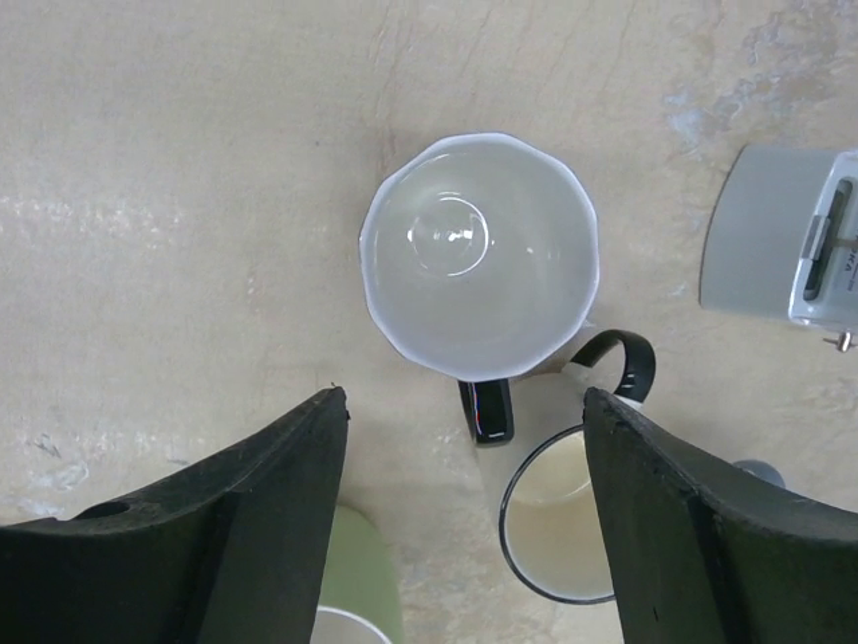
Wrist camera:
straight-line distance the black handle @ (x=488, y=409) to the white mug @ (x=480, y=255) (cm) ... 11.2
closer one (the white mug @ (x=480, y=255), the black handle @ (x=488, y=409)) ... black handle
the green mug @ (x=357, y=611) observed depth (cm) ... 23.4
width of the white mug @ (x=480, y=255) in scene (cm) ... 8.2
